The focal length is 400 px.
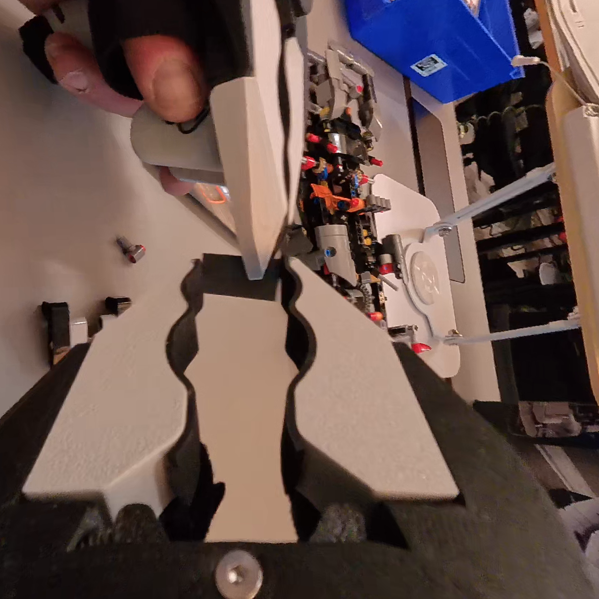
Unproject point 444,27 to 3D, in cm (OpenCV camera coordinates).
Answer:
(15.5, -30.5, 47.5)

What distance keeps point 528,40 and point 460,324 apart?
194.2 cm

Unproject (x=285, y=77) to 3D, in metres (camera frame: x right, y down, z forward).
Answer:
(-0.007, -0.085, 0.153)

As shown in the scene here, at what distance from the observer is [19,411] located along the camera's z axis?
68mm

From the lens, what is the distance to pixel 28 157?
0.181 m

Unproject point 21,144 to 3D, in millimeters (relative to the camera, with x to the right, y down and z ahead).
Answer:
(-140, -77, 180)

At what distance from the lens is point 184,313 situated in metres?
0.099

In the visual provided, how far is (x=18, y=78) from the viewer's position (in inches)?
7.22

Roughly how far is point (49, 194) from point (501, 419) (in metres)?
0.516

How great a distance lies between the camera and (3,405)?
0.157 metres

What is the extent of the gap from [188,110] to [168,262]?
121 mm

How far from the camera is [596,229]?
342mm

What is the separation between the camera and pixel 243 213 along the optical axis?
13.3 cm

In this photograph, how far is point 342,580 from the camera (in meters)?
0.050

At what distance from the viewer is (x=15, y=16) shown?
0.617 ft
